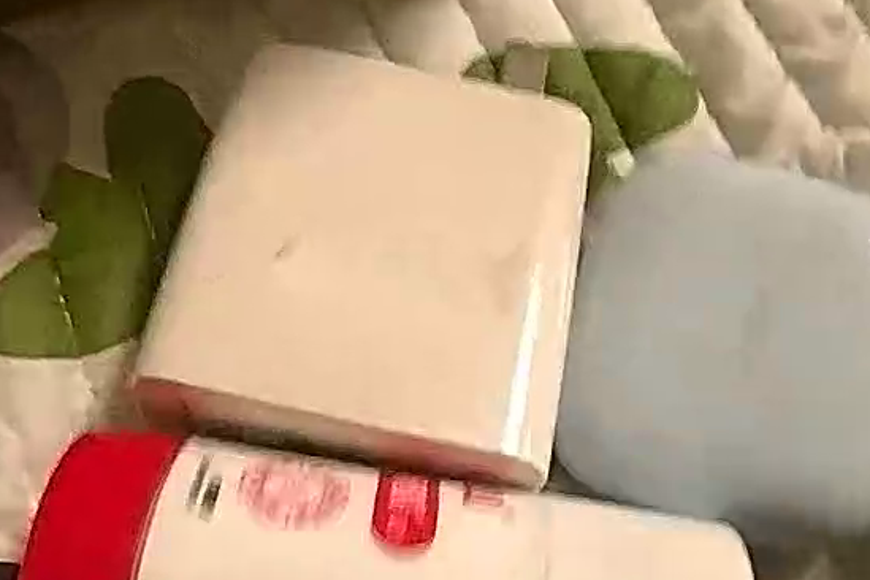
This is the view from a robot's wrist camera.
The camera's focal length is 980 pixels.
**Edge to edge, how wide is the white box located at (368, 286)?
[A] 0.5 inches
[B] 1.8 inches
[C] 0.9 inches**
B

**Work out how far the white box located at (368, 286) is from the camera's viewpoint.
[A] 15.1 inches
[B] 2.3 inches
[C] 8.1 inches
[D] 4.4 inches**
D

